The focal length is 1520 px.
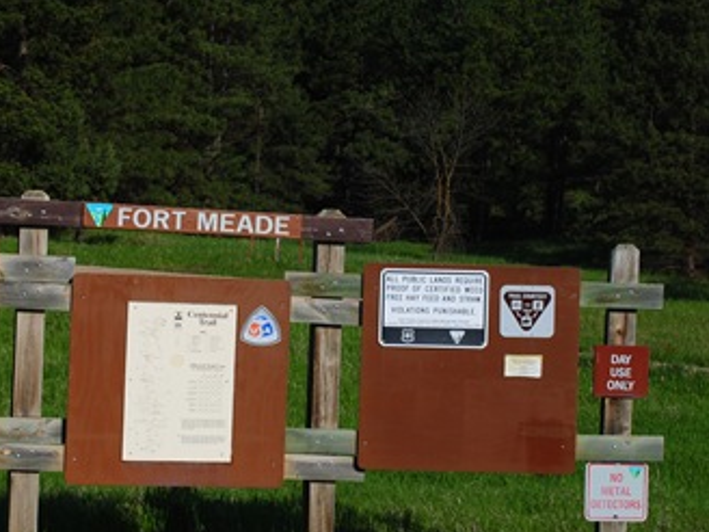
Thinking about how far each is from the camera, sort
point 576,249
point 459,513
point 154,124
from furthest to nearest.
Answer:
1. point 576,249
2. point 154,124
3. point 459,513

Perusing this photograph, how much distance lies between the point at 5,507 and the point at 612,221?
175 feet

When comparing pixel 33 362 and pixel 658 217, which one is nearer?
pixel 33 362

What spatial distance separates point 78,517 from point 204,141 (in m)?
60.6

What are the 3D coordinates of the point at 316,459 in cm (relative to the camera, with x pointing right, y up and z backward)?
(-20, -102, -793)

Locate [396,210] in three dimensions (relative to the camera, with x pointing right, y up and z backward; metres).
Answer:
(1.97, 2.58, -71.23)

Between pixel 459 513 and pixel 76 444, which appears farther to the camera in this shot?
pixel 459 513

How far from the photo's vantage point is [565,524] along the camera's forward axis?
9.76m

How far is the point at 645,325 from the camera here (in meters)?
32.1

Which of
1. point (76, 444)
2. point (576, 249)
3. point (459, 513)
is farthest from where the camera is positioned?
point (576, 249)

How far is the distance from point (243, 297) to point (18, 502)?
1.56 m

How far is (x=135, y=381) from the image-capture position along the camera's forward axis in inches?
305

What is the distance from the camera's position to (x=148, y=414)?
25.4 ft

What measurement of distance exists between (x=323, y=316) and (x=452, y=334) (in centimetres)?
69

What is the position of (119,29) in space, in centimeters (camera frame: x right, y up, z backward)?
(-943, 952, -6084)

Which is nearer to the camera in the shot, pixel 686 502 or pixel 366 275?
pixel 366 275

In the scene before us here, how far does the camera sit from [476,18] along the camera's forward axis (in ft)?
259

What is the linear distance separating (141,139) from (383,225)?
39.8 ft

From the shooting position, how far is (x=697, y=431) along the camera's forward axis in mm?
15215

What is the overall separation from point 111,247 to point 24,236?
108ft

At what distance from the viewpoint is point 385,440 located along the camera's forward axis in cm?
796

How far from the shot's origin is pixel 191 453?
7.80 meters

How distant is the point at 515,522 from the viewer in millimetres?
9747
